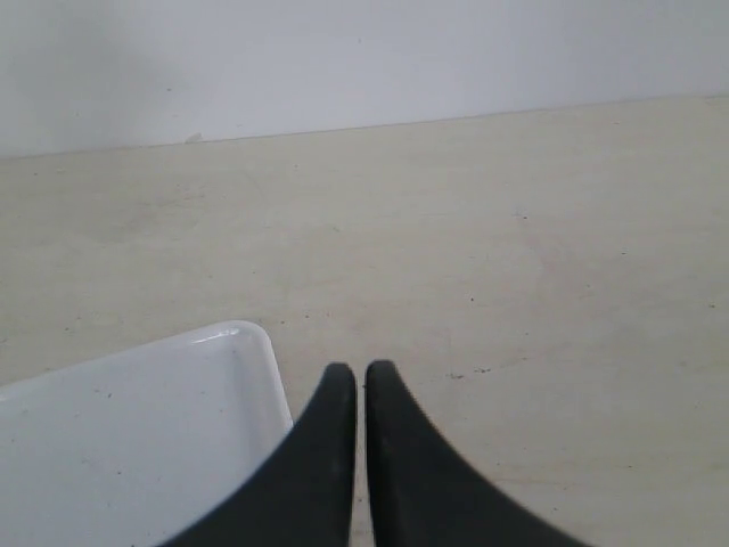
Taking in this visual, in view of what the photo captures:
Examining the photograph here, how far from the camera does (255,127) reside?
2.296 feet

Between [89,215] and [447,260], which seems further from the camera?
[89,215]

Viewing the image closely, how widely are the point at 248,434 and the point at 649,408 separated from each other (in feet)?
0.759

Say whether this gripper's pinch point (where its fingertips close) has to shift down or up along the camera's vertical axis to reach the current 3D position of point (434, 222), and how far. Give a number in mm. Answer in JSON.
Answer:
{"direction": "up", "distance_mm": 58}

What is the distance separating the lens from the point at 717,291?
1.304 feet

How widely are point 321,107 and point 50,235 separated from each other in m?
0.328

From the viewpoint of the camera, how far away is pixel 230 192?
592 millimetres

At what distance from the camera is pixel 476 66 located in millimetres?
661

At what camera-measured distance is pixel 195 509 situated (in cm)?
29.6

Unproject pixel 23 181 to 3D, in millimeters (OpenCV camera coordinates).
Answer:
(-395, -80, 660)

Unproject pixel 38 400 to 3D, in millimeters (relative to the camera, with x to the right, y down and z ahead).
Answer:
(-212, 98, 370)

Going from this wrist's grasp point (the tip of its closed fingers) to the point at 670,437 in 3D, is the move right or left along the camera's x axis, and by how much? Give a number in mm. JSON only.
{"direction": "right", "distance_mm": 165}

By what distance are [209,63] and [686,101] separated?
0.561 metres

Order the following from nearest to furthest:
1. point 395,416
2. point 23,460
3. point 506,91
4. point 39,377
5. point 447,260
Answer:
point 395,416, point 23,460, point 39,377, point 447,260, point 506,91

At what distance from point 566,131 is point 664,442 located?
41.3 centimetres

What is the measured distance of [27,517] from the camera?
0.986ft

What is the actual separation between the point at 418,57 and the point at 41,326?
0.473 m

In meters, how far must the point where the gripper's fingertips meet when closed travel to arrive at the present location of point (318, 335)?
0.278

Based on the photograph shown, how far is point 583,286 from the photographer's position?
414mm

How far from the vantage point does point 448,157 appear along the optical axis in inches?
24.02

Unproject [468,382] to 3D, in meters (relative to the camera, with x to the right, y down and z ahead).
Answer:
(0.066, 0.082, 0.349)

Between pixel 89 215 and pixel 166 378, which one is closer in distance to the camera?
pixel 166 378

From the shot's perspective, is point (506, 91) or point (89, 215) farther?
point (506, 91)

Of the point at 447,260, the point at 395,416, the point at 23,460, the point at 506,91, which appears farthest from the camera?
the point at 506,91

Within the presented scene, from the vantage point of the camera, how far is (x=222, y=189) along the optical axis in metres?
0.597

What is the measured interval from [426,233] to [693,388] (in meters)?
0.231

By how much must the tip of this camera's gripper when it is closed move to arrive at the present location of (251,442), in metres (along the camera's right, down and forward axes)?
(-0.066, 0.078, 0.206)
